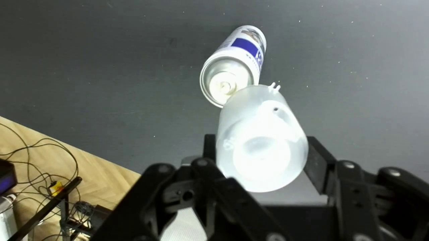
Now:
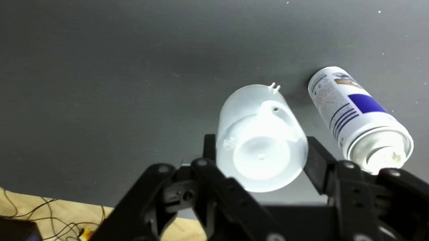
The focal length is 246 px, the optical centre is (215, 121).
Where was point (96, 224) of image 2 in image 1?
[68, 180]
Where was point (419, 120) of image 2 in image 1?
[333, 103]
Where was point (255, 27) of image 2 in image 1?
out of view
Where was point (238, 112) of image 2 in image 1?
moved
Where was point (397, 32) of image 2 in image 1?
[315, 0]
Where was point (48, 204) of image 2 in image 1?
[27, 149]
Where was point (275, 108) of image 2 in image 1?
moved
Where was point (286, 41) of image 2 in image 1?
out of view
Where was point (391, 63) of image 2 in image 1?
[309, 34]
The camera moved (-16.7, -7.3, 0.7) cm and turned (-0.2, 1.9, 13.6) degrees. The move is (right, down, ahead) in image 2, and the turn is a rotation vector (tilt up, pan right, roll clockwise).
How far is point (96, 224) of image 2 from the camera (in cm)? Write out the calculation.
Match in image 1: (68, 180)
Lens distortion: small
Corrected for the turn = (68, 180) rotated by (0.2, -1.9, -13.6) degrees = (75, 215)
Shift in x = 75 - 96 = -21 px
Pixels from centre = 75 - 215 = -140 px
Depth = (focal length * move right - pixels from centre * move ahead) / shift = (246 * (-16.7) - (-140) * 0.7) / (-21) = (-4108.2 - (-98)) / (-21) = -4010.2 / (-21) = 191.0 cm
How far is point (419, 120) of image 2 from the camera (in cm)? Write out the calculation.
Match in image 1: (333, 103)
Lens distortion: small
Corrected for the turn = (333, 103) rotated by (0.2, -1.9, -13.6) degrees = (316, 77)
Shift in x = 316 - 419 = -103 px
Pixels from centre = 316 - 215 = 101 px
Depth = (focal length * move right - pixels from centre * move ahead) / shift = (246 * (-16.7) - 101 * 0.7) / (-103) = (-4108.2 - 70.7) / (-103) = -4178.9 / (-103) = 40.6 cm
